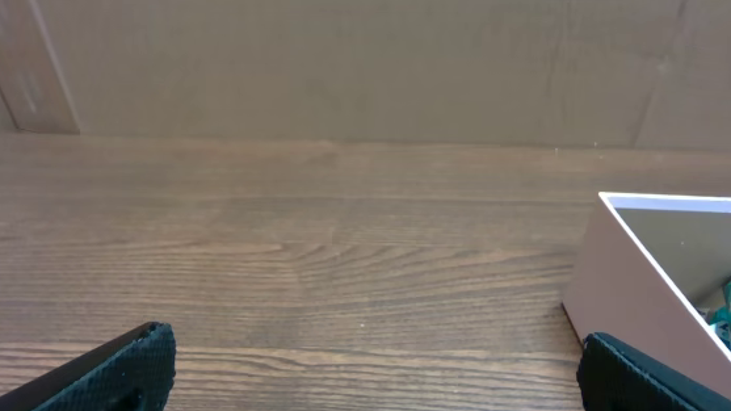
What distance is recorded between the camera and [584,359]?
9.4 centimetres

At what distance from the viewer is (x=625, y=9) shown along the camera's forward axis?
0.510m

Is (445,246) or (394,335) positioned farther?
(445,246)

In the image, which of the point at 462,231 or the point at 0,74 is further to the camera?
the point at 0,74

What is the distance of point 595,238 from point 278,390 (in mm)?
233

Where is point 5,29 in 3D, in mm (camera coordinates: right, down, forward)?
(-458, -224, 545)

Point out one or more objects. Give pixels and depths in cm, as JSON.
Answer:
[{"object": "brown cardboard wall", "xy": [348, 53], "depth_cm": 54.5}]

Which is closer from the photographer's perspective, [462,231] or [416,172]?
[462,231]

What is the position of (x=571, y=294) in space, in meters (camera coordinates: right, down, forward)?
(0.157, 0.068, 0.321)

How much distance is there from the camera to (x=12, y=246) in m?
0.396

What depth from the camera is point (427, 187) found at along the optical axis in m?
0.500

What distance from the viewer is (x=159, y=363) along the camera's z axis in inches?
3.56

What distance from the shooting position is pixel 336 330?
12.40 inches

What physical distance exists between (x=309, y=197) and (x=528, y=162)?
294 millimetres

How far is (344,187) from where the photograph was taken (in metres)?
0.498

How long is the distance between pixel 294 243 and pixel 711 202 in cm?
32.9

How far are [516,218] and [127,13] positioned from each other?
1.725 feet

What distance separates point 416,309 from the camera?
0.332m
